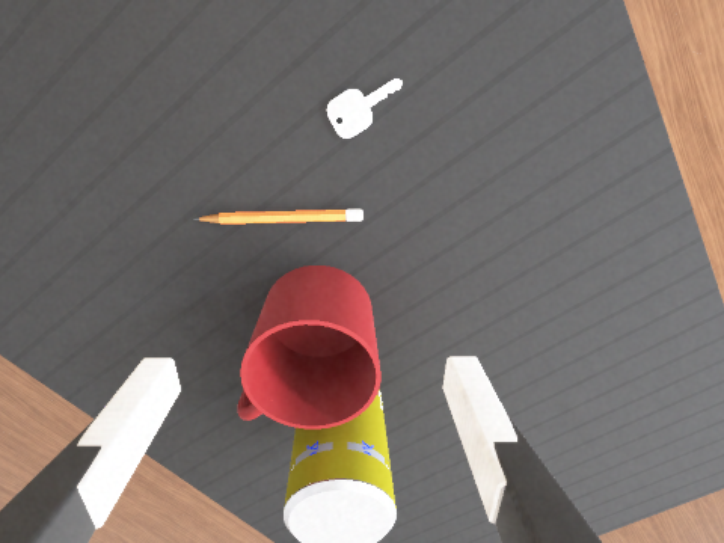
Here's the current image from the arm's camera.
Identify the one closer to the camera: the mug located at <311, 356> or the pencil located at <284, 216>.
Going with the pencil.
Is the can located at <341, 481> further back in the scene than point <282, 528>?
Nope
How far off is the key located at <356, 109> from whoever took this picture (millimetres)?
Roughly 227 mm.
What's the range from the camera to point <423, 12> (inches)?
Roughly 8.3 in.
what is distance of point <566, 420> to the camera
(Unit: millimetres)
Point <566, 420> sits about 358 mm away.
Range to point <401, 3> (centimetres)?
Approximately 20.7 cm.
